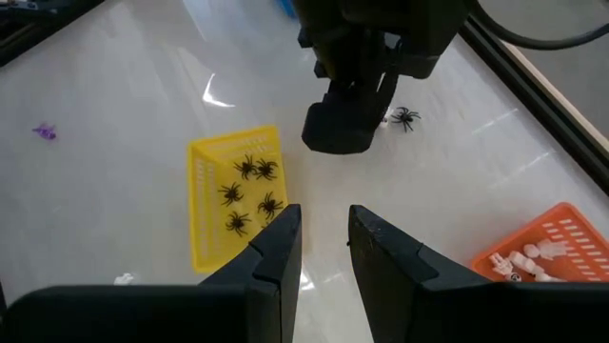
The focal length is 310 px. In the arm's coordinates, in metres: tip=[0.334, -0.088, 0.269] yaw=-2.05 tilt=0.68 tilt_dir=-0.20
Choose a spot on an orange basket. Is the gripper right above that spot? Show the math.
Orange basket: pixel (538, 252)
Where the gripper would land: (361, 250)
Error right in the image ≈ 0.182 m
Error up in the image ≈ -0.006 m
Image right, in the arm's axes = (cos(yaw), sin(yaw)) = (cos(-2.05), sin(-2.05)) = (-0.461, -0.887)
Image up, in the arm's axes = (-sin(yaw), cos(yaw)) = (0.887, -0.461)
Move = error right · image right + error up · image up = 0.182 · (-0.461, -0.887) + (-0.006) · (0.887, -0.461) = (-0.089, -0.159) m
Target = tip + move = (0.334, -0.088) + (-0.089, -0.159) = (0.245, -0.247) m
Length of the move = √((-0.089)² + (-0.159)²) = 0.182 m
Lined up (within 0.02 m)? 0.182 ≥ 0.02, so no
